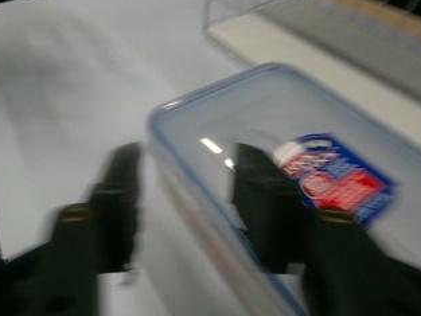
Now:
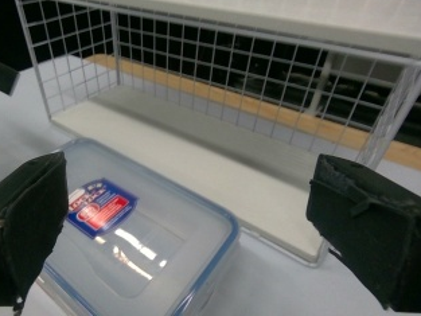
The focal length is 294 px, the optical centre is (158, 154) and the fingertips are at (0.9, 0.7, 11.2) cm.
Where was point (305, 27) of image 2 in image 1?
out of view
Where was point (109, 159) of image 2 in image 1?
[328, 104]
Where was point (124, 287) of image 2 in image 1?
out of view
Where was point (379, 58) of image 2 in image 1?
out of view
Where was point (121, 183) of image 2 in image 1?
[362, 150]
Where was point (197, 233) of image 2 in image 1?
out of view
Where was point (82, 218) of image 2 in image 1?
[310, 193]
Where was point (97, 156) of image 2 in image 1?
[308, 96]
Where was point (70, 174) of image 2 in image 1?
[273, 114]
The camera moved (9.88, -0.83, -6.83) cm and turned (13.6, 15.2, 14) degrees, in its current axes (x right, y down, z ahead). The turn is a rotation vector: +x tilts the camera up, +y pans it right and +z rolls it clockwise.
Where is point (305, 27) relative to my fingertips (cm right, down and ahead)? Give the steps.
Match in image 1: out of view, so can't triangulate
Depth by eye ~ 17.7 cm
Right of the camera ~ 9.0 cm
Down from the camera ~ -7.7 cm
Offset = (right, down, depth) - fingertips = (9.0, -7.7, 17.7) - (0.9, 0.7, 11.2) = (8.1, -8.4, 6.5) cm
Between the fingers? no
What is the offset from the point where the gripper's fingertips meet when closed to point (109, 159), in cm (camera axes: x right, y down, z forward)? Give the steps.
Match in image 1: (328, 104)
Lens distortion: small
With the camera's turn undone = (328, 104) rotated by (-13.6, -15.2, -14) degrees = (227, 149)
Disparity in x = 227 - 109 = 118 px
Pixels from centre = 227 - 158 = 69 px
Depth = (focal length * move right - pixels from centre * move ahead) / disparity = (294 * 9.88 - 69 * (-6.83)) / 118 = (2904.72 - (-471.27)) / 118 = 3375.99 / 118 = 28.6 cm
Right of the camera = (x - centre x) * depth / focal length = (109 - 158) * 28.6 / 294 = -4.8 cm
Down from the camera = (y - centre y) * depth / focal length = (159 - 154) * 28.6 / 294 = 0.5 cm
Offset = (right, down, depth) - fingertips = (-4.8, 0.5, 28.6) - (0.9, 0.7, 11.2) = (-5.7, -0.2, 17.4) cm
Between the fingers? no
